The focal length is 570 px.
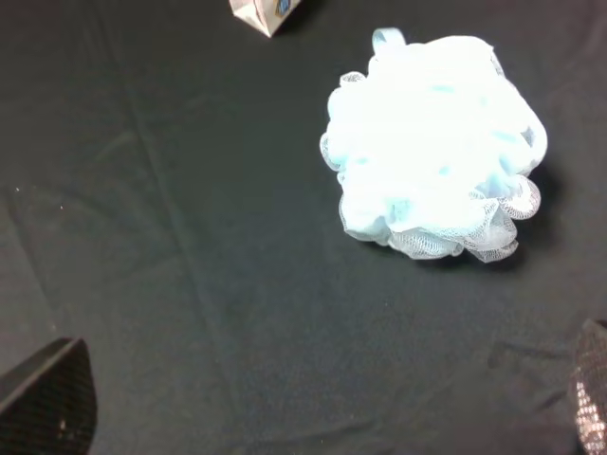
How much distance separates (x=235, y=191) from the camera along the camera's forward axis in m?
0.43

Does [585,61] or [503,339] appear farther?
[585,61]

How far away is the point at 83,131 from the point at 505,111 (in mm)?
310

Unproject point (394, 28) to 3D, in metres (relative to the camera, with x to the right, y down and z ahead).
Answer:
(0.069, -0.163, 0.467)

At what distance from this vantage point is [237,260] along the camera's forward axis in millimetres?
410

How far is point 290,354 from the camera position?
0.39 metres

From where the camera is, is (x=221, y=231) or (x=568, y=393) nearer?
(x=568, y=393)

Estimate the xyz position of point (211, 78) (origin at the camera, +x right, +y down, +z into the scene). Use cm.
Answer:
(-7.8, -12.2, 46.0)

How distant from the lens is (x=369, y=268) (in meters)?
0.40

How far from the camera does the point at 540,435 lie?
36.3cm

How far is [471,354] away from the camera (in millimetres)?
381

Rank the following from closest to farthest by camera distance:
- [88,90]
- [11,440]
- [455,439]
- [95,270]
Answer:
[11,440] → [455,439] → [95,270] → [88,90]

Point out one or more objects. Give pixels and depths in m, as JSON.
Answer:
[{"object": "pouf", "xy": [434, 148], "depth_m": 0.329}]

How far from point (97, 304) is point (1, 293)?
0.230 ft

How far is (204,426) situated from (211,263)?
10.9 cm

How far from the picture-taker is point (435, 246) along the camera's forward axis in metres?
0.37

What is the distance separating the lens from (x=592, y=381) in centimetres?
11.4

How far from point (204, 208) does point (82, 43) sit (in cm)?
18.2
